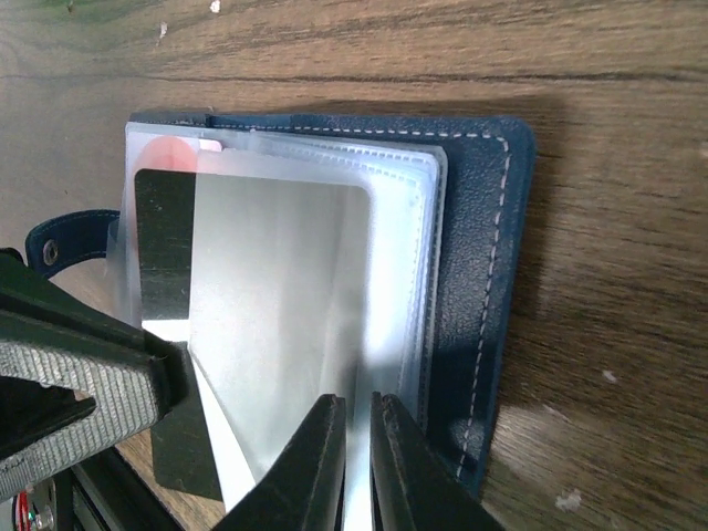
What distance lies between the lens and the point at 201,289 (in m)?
0.114

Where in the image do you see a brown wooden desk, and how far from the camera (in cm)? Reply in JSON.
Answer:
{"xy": [620, 122], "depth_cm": 6.7}

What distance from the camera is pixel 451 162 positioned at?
8.0cm

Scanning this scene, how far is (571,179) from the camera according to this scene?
7.3cm

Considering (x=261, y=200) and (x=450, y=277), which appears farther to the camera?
(x=261, y=200)

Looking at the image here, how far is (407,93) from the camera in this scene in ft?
0.300

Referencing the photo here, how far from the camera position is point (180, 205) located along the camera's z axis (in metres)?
0.113

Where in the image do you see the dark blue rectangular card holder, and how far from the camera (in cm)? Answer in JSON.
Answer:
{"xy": [492, 221], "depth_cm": 7.7}

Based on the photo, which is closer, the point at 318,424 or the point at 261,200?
the point at 318,424

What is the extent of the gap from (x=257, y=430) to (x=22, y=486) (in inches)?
2.25

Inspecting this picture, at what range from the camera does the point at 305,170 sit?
3.82 inches

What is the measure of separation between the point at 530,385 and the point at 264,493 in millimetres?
52

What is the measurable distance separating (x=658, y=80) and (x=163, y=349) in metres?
0.119

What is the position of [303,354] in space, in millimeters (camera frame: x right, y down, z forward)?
(-12, 21, 104)

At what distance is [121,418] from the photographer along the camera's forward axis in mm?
102

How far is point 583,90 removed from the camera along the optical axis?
7.0 centimetres

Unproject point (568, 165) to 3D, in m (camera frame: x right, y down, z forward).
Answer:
(0.037, -0.017, 0.073)

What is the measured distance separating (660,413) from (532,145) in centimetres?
4.8
